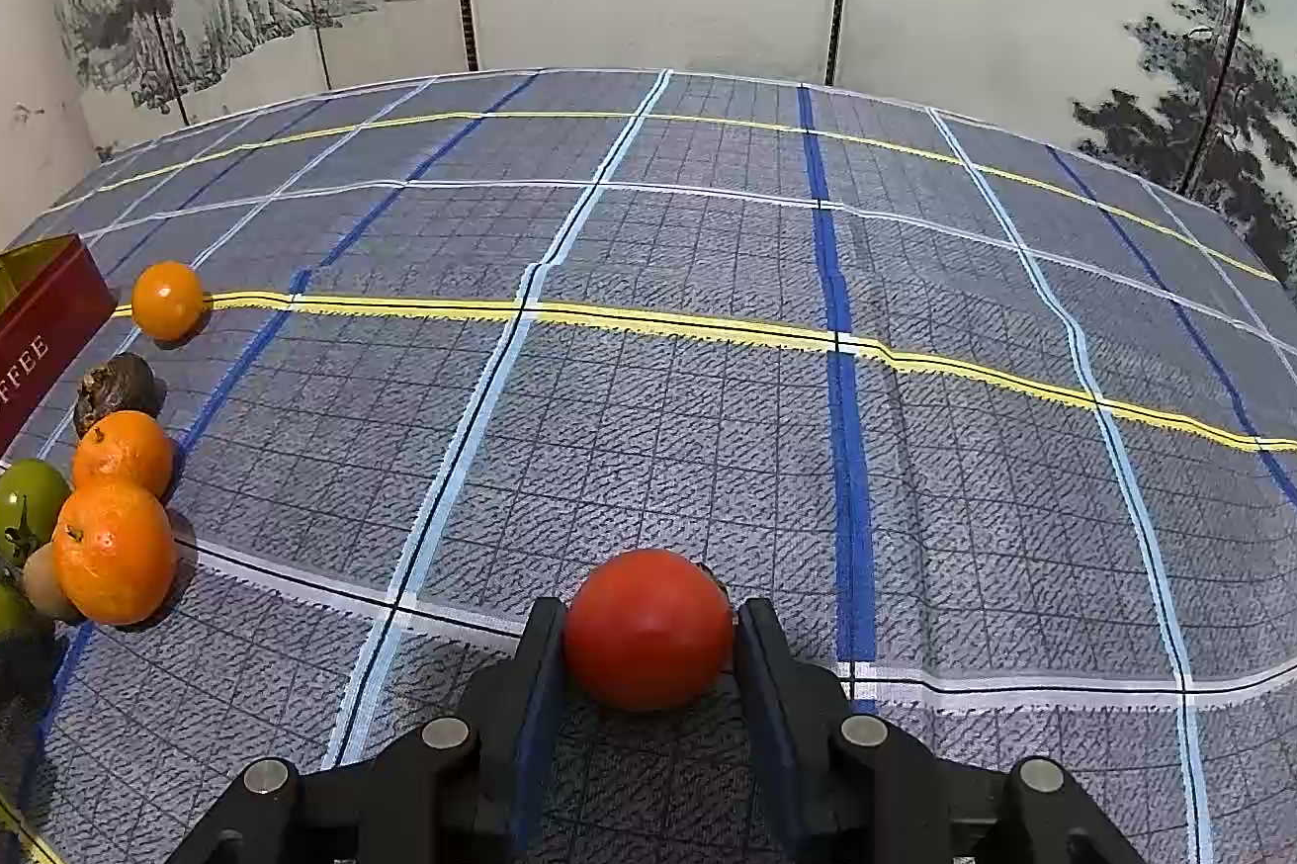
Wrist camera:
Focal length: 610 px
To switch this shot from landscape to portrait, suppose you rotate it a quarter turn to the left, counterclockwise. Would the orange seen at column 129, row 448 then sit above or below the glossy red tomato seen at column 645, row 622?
Below.
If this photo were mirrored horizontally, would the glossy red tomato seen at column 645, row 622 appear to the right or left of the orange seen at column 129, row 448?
Left.
